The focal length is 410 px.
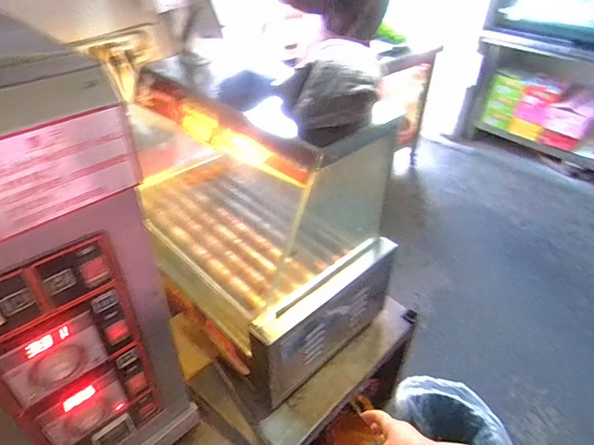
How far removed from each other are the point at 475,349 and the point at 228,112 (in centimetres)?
152.2

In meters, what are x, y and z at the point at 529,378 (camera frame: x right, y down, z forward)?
(0.909, 0.613, 1.620)

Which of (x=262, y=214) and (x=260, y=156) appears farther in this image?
(x=262, y=214)

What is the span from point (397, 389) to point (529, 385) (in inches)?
30.83

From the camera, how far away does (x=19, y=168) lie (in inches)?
12.94

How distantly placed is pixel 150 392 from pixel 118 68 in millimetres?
914

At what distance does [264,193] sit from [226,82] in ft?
1.125

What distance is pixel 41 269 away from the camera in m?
0.402

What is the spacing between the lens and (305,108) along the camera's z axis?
1.995 feet

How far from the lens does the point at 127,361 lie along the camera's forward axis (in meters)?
0.540

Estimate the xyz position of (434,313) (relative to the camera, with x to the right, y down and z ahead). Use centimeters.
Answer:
(62.0, 40.9, 186.5)

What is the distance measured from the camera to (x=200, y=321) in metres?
0.888

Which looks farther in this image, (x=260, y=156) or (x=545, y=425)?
(x=545, y=425)

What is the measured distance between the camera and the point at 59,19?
1138 mm

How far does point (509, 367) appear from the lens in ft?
5.410

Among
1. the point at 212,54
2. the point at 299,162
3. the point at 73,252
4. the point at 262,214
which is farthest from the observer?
the point at 212,54

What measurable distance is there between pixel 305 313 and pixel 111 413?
0.342 m

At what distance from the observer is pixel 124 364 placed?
1.768 feet

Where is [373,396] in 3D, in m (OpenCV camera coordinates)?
(0.208, 0.473, 1.124)

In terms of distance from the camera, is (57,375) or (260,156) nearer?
(57,375)

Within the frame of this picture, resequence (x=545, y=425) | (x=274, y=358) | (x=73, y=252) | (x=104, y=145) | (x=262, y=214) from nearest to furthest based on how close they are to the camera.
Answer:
(x=104, y=145), (x=73, y=252), (x=274, y=358), (x=262, y=214), (x=545, y=425)

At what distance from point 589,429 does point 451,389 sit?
0.746 meters

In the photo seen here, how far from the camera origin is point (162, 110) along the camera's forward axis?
783 mm
